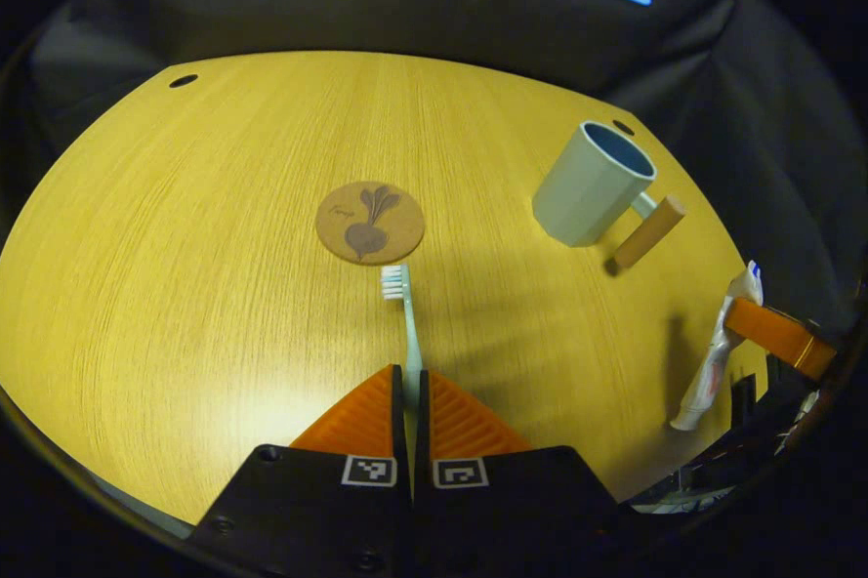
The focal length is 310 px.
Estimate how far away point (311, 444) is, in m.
0.079
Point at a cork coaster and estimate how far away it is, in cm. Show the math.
Location: (369, 218)
Edges: (315, 223), (424, 223)
Span in pixels = 424 - 315 = 109 px
True span ~ 8.4 cm
Depth = focal length * true span / span in pixels = 310 * 8.4 / 109 = 23.9 cm
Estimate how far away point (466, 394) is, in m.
0.118
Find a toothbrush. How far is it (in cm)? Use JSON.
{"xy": [395, 273], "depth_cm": 18.0}
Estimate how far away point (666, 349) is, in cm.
20.3
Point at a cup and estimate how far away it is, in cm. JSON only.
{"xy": [603, 171], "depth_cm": 18.6}
